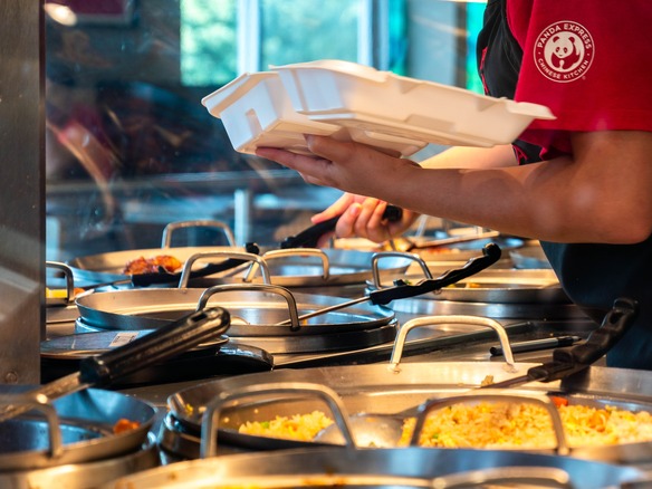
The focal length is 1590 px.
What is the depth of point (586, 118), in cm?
161.7
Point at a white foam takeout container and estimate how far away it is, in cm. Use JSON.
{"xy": [360, 109], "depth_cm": 146.7}
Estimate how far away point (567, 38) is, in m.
1.633
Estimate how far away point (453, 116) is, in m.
1.492
